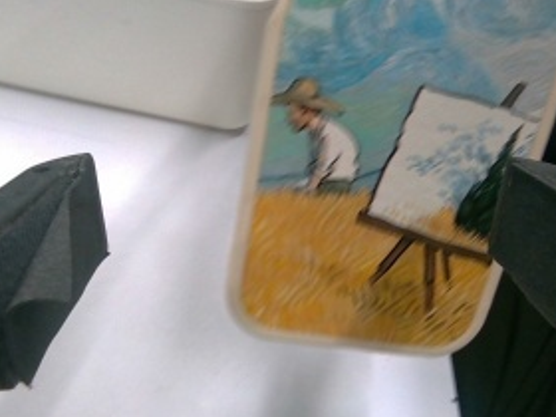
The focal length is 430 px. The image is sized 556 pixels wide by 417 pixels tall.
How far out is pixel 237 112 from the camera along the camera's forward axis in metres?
0.302

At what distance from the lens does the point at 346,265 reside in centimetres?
12.9

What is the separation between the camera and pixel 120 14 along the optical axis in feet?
0.855

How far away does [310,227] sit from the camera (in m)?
0.126

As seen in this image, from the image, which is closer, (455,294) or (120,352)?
(455,294)

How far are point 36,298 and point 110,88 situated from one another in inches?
10.34

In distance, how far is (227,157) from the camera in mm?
292

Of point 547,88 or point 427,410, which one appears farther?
point 427,410

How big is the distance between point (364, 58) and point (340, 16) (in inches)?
0.48

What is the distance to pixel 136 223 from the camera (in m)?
0.232

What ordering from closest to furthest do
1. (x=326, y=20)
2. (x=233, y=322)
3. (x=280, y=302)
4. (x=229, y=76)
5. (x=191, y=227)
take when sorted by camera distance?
(x=326, y=20), (x=280, y=302), (x=233, y=322), (x=191, y=227), (x=229, y=76)

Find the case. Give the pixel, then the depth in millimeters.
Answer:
(82, 32), 272 millimeters

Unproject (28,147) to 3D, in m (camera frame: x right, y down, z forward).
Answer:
(-0.156, -0.038, 0.267)

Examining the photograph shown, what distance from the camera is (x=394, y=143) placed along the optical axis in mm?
120

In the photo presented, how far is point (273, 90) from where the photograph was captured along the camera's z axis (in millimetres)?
115

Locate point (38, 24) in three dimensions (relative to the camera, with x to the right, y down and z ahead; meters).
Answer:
(-0.154, -0.118, 0.273)

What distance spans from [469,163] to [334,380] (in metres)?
0.107

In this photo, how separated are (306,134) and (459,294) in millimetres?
69

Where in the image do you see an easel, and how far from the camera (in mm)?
(412, 163), 122 mm
